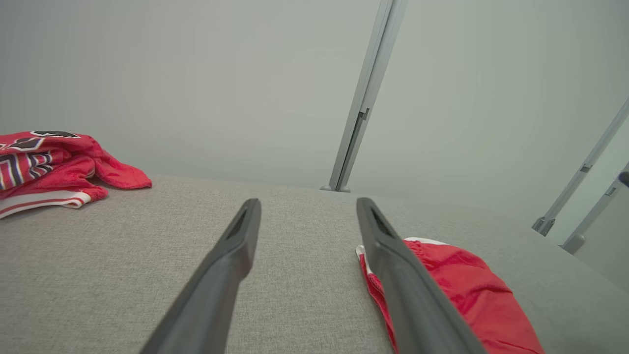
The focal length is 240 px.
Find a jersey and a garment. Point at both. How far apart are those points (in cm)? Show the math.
Jersey: pixel (49, 167), depth ≈ 25.5 cm
Garment: pixel (467, 290), depth ≈ 23.1 cm
Offset in the image plane ≈ 45.7 cm
Depth offset = 25.5 − 23.1 = 2.4 cm
Distance = √(offset in the image plane² + depth offset²) = √(45.7² + 2.4²) = 45.8 cm
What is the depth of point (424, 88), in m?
0.689
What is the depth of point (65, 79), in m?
0.516
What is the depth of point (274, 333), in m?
0.195
